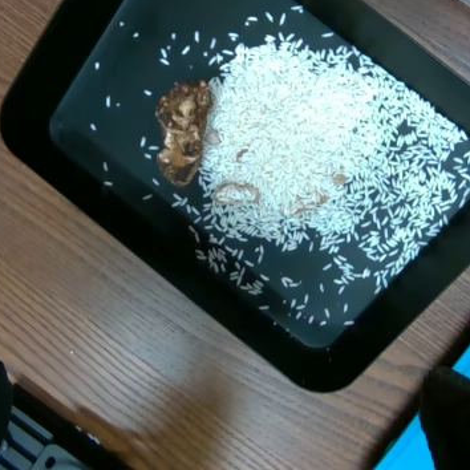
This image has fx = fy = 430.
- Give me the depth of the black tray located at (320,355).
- 0.289 meters.
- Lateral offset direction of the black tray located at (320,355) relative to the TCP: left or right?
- Right.
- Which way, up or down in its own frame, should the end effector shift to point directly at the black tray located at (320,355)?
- Down.
